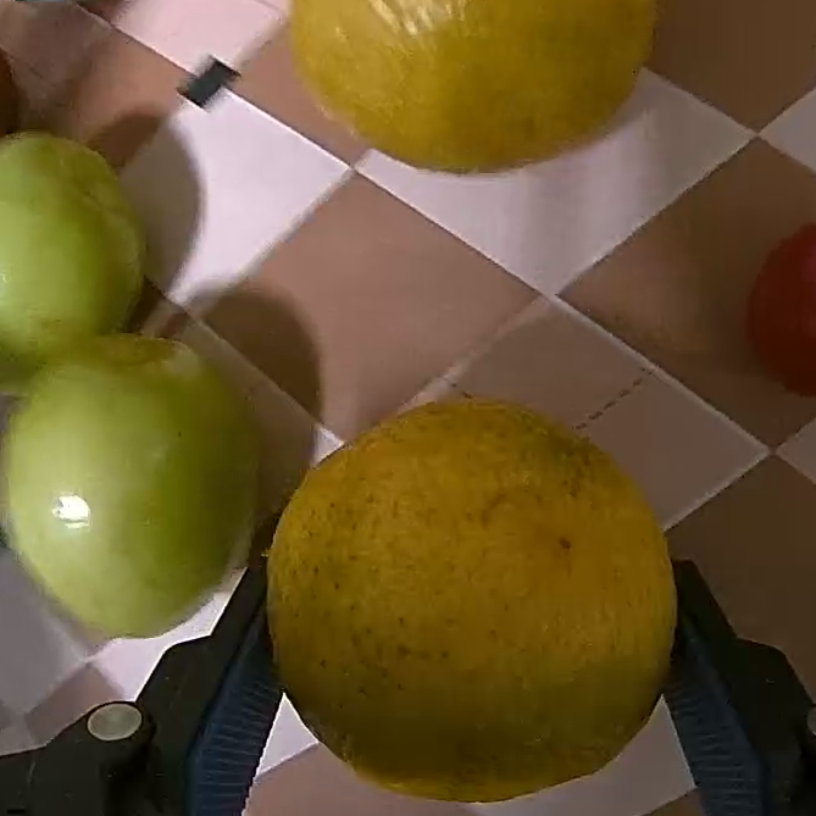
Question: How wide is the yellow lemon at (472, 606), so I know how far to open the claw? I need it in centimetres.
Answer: 5.3 centimetres

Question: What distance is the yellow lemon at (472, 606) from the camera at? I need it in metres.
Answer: 0.083 metres

